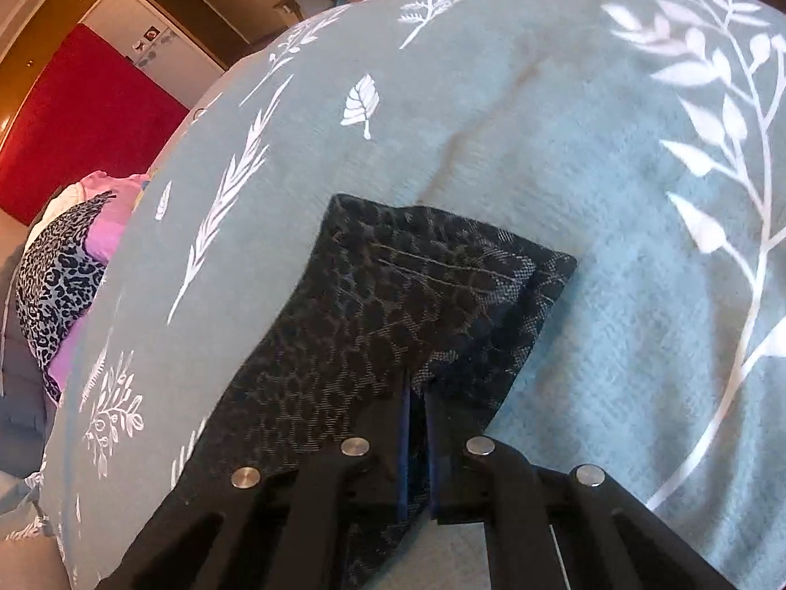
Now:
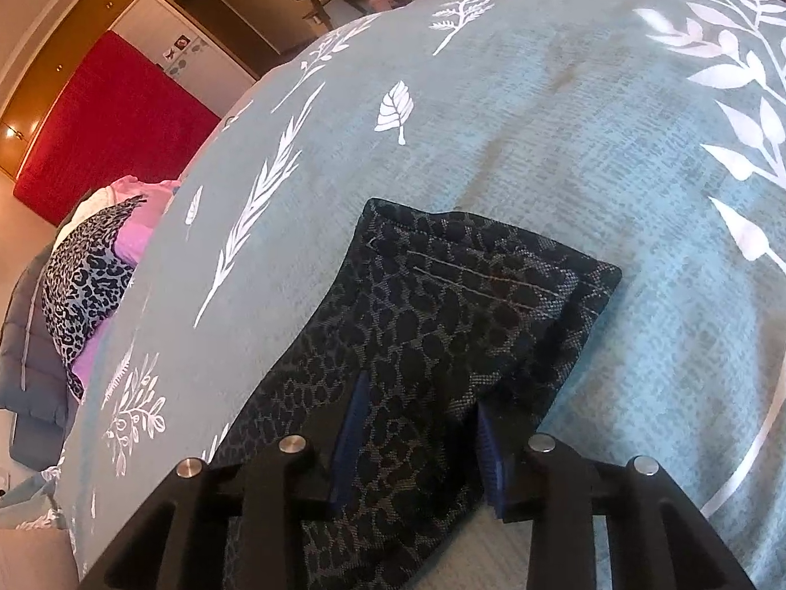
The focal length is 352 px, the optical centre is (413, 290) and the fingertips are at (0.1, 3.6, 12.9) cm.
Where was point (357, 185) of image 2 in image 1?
[324, 180]
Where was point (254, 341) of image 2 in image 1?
[227, 336]
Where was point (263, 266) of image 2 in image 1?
[234, 261]
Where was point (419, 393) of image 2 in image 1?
[390, 380]
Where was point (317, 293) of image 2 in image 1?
[286, 287]
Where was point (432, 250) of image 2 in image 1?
[397, 242]
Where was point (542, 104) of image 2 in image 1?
[505, 100]
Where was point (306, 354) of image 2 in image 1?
[277, 347]
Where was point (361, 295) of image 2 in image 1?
[328, 287]
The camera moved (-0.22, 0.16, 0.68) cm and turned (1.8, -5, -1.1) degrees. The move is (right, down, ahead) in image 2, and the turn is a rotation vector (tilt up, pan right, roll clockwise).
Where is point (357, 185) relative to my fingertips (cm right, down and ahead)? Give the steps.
In image 1: (324, 180)
Lens distortion: small
Without the rotation = (324, 180) rotated by (-1.8, 5, 1.1) degrees = (359, 192)
Parallax in y = 192 - 185 = 7 px, too small to triangulate
Depth ≈ 25.0 cm
Right of the camera ≈ -4.1 cm
Down from the camera ≈ -7.7 cm
Offset = (right, down, depth) - fingertips = (-4.1, -7.7, 25.0) - (0.1, 3.6, 12.9) = (-4.2, -11.3, 12.1) cm
Between the fingers? no
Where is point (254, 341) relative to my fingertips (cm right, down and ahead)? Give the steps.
In image 1: (227, 336)
Lens distortion: too large to triangulate
Depth ≈ 24.1 cm
Right of the camera ≈ -11.8 cm
Down from the camera ≈ 3.8 cm
Offset = (right, down, depth) - fingertips = (-11.8, 3.8, 24.1) - (0.1, 3.6, 12.9) = (-11.9, 0.2, 11.2) cm
Between the fingers? no
